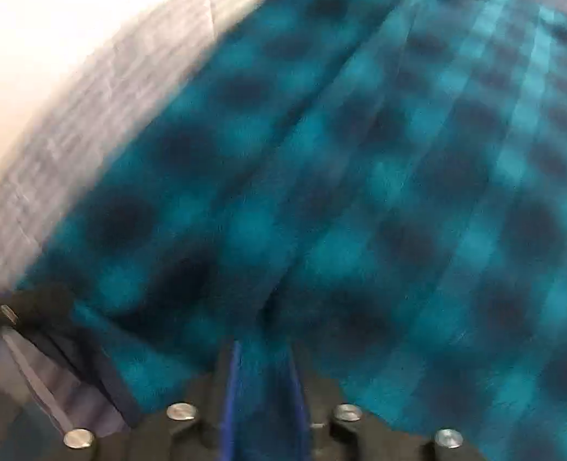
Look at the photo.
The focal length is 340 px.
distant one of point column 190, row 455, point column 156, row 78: point column 156, row 78
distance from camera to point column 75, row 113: 27.2 cm
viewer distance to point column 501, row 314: 12.4 cm
